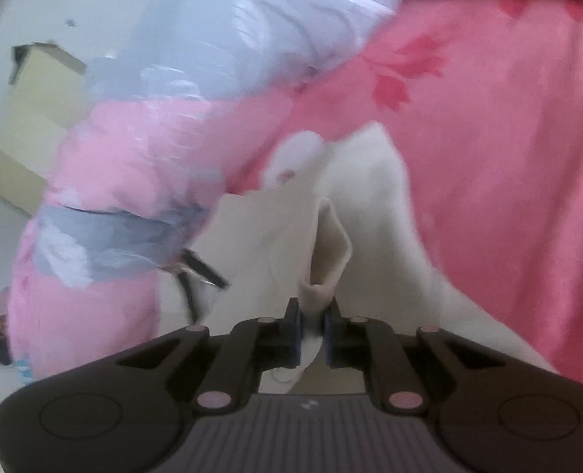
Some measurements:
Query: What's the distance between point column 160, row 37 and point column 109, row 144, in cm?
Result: ~13.0 cm
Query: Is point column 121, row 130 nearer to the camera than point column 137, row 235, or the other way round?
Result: Point column 121, row 130
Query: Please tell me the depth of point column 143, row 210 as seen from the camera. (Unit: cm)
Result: ~38.3 cm
